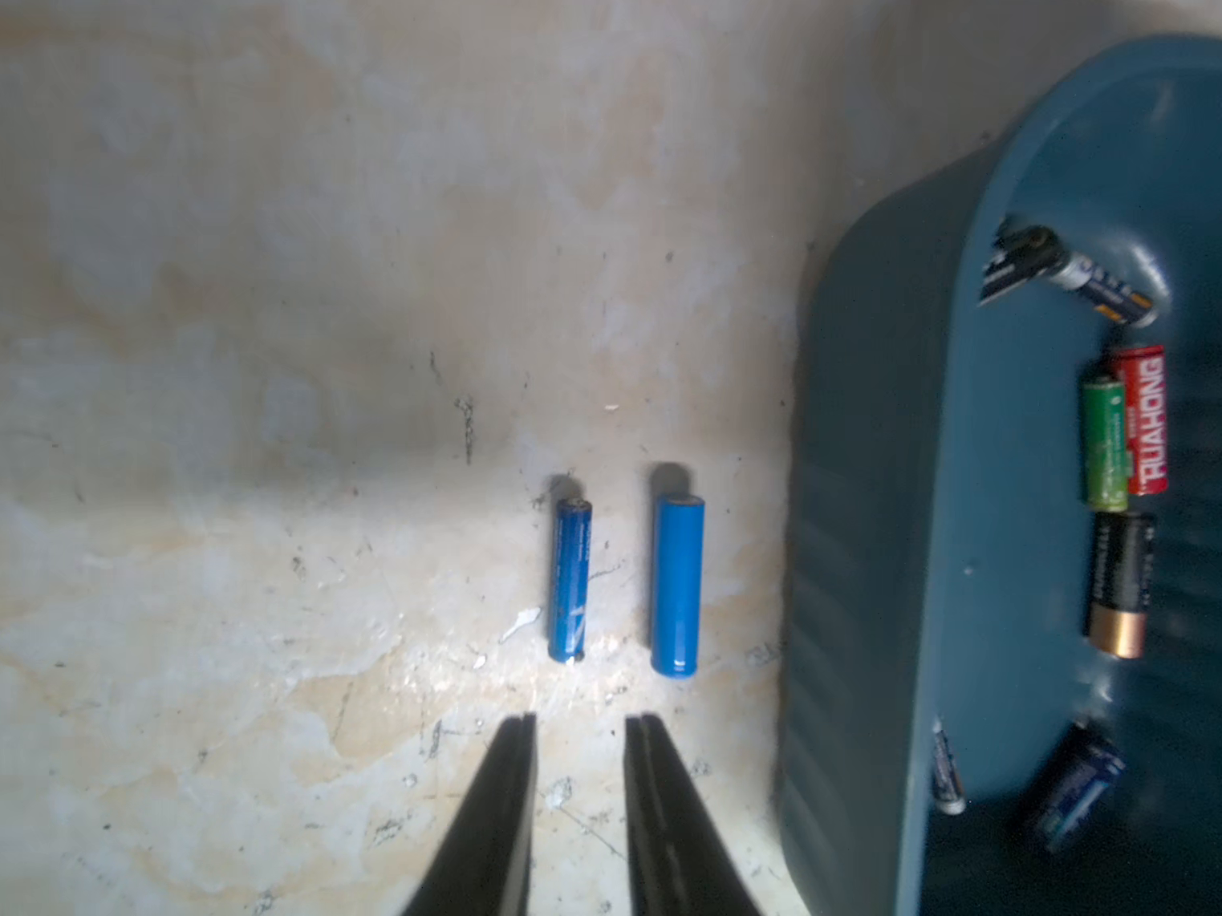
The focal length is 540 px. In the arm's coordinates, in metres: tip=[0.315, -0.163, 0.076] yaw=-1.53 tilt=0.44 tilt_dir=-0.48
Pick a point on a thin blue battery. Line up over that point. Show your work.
Thin blue battery: pixel (571, 577)
Spot straight below the gripper: (554, 614)
Offset right in the image ≈ 0.004 m
Offset up in the image ≈ 0.010 m
Image right, in the arm's axes = (cos(yaw), sin(yaw)) = (cos(-1.53), sin(-1.53)) = (0.041, -0.999)
Image up, in the arm's axes = (-sin(yaw), cos(yaw)) = (0.999, 0.041)
Move = offset right × image right + offset up × image up = 0.004 × (0.041, -0.999) + 0.010 × (0.999, 0.041) = (0.010, -0.004) m
New position = tip + move = (0.315, -0.163) + (0.010, -0.004) = (0.325, -0.167) m
Distance to move = √(0.010² + (-0.004)²) = 0.011 m
Already lined up (within 0.02 m)? 0.011 < 0.02, so yes
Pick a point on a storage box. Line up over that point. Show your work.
Storage box: pixel (884, 452)
Spot straight below the gripper: (554, 614)
Offset right in the image ≈ 0.067 m
Offset up in the image ≈ 0.044 m
Image right, in the arm's axes = (cos(yaw), sin(yaw)) = (cos(-1.53), sin(-1.53)) = (0.041, -0.999)
Image up, in the arm's axes = (-sin(yaw), cos(yaw)) = (0.999, 0.041)
Move = offset right × image right + offset up × image up = 0.067 × (0.041, -0.999) + 0.044 × (0.999, 0.041) = (0.047, -0.065) m
New position = tip + move = (0.315, -0.163) + (0.047, -0.065) = (0.362, -0.228) m
Distance to move = √(0.047² + (-0.065)²) = 0.080 m
Already lined up (within 0.02 m)? 0.080 ≥ 0.02, so no
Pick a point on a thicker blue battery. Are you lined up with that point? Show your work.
Thicker blue battery: pixel (675, 581)
Spot straight below the gripper: (554, 614)
Offset right in the image ≈ 0.033 m
Offset up in the image ≈ 0.008 m
Image right, in the arm's axes = (cos(yaw), sin(yaw)) = (cos(-1.53), sin(-1.53)) = (0.041, -0.999)
Image up, in the arm's axes = (-sin(yaw), cos(yaw)) = (0.999, 0.041)
Move = offset right × image right + offset up × image up = 0.033 × (0.041, -0.999) + 0.008 × (0.999, 0.041) = (0.009, -0.033) m
New position = tip + move = (0.315, -0.163) + (0.009, -0.033) = (0.324, -0.196) m
Distance to move = √(0.009² + (-0.033)²) = 0.034 m
Lined up (within 0.02 m)? 0.034 ≥ 0.02, so no
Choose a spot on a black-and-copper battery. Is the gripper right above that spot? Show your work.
Black-and-copper battery: pixel (1121, 581)
Spot straight below the gripper: (554, 614)
Offset right in the image ≈ 0.196 m
Offset up in the image ≈ -0.006 m (measured in the arm's xy plane; from this camera angle, the point appears above the landing spot)
Image right, in the arm's axes = (cos(yaw), sin(yaw)) = (cos(-1.53), sin(-1.53)) = (0.041, -0.999)
Image up, in the arm's axes = (-sin(yaw), cos(yaw)) = (0.999, 0.041)
Move = offset right × image right + offset up × image up = 0.196 × (0.041, -0.999) + (-0.006) × (0.999, 0.041) = (0.002, -0.196) m
New position = tip + move = (0.315, -0.163) + (0.002, -0.196) = (0.317, -0.359) m
Distance to move = √(0.002² + (-0.196)²) = 0.196 m
Lined up (within 0.02 m)? 0.196 ≥ 0.02, so no
